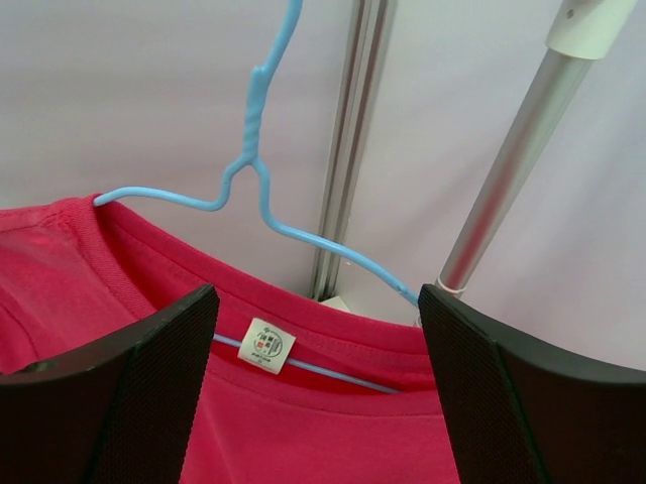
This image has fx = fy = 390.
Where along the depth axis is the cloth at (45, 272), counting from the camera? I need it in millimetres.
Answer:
212mm
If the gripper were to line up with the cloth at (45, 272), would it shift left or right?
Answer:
Left
